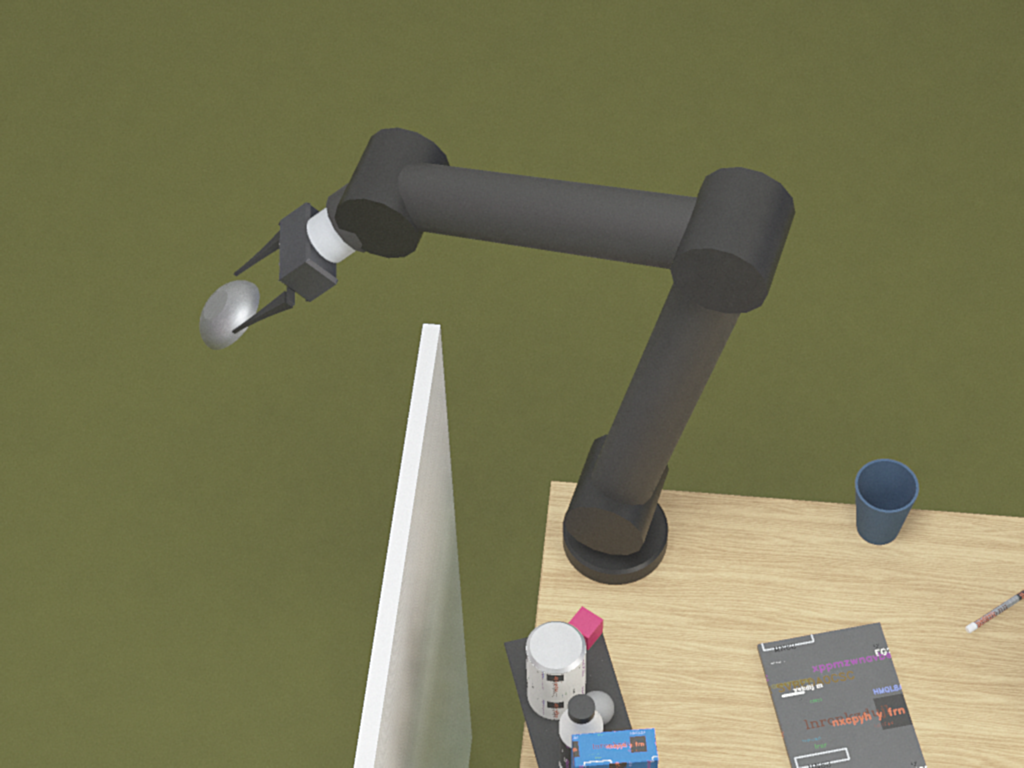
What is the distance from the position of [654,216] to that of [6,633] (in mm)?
1829

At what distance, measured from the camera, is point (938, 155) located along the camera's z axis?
4.30 meters

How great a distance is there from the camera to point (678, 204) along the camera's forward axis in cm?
232.2

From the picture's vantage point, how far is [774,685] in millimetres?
2745

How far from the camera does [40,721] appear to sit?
365.1 centimetres

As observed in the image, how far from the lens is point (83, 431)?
3973 millimetres

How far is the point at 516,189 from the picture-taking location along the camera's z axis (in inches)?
96.33

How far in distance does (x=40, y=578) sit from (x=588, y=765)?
1.71 meters

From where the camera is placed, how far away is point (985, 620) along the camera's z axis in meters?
2.79

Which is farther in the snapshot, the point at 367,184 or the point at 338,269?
the point at 338,269

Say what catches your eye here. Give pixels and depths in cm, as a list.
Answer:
- can (554, 667): 245.9 cm
- cup (883, 499): 287.8 cm

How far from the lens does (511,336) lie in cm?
407.4

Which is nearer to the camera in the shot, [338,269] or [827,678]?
[827,678]

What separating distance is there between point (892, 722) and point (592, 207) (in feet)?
2.57

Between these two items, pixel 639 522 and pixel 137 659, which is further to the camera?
pixel 137 659

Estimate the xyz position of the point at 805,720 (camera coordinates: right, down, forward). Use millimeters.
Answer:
(356, 408, 2718)

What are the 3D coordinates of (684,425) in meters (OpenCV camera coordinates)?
(0.200, 0.048, 2.593)

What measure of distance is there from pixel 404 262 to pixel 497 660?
0.85 metres
